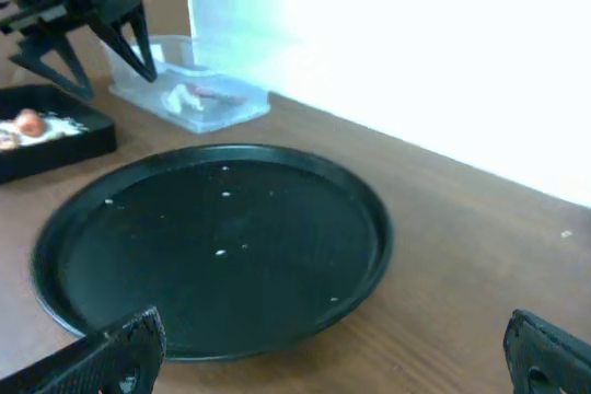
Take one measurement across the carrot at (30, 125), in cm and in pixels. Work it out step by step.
Real span ≈ 4.2 cm
Edge pixels: (19, 114), (40, 134)
Span in the image = √((40 - 19)² + (134 - 114)²) = 29 px
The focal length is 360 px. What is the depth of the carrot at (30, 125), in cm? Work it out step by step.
Distance from the camera = focal length · real span / span in the image = 360 · 4.2 / 29 = 52.1 cm
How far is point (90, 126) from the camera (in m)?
0.565
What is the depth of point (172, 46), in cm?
91.9
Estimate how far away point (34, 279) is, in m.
0.301
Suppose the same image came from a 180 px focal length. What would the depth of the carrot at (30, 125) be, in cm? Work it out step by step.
Distance from the camera = focal length · real span / span in the image = 180 · 4.2 / 29 = 26.1 cm
